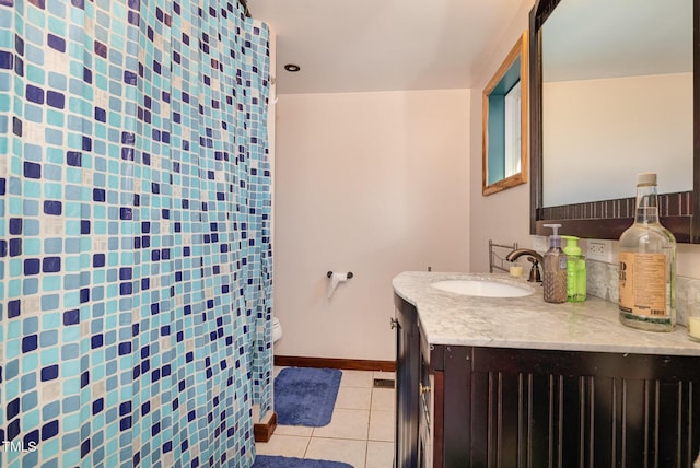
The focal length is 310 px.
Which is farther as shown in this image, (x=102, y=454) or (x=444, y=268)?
(x=444, y=268)

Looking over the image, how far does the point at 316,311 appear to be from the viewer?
2656 millimetres

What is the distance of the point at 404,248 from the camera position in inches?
102

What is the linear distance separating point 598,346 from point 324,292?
2175 millimetres

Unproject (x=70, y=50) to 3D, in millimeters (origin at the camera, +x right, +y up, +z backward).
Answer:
(-572, 375, -641)

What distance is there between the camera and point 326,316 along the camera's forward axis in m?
2.65

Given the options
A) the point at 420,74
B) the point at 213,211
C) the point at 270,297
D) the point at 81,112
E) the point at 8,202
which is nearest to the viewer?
the point at 8,202

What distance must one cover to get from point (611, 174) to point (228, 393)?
5.13 ft

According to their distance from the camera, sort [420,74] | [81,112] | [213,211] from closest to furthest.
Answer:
[81,112] < [213,211] < [420,74]

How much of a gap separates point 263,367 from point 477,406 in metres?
1.35

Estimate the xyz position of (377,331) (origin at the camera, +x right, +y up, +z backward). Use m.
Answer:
(0.23, -0.81, -2.61)

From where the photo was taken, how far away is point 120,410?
80 centimetres

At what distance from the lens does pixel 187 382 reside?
1.08 meters

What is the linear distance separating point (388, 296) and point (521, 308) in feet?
5.74

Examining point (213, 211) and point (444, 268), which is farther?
point (444, 268)

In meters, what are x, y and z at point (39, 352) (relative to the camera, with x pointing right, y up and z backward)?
(-0.60, -0.23, -0.61)

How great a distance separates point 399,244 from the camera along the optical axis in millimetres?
2598

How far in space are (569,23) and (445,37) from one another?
2.90 ft

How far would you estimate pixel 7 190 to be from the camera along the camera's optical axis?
21.7 inches

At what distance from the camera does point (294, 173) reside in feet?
8.82

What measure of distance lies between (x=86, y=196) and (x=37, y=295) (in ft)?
0.76

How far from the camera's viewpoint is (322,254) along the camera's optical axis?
2.66 m

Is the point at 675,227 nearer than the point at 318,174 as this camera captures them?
Yes
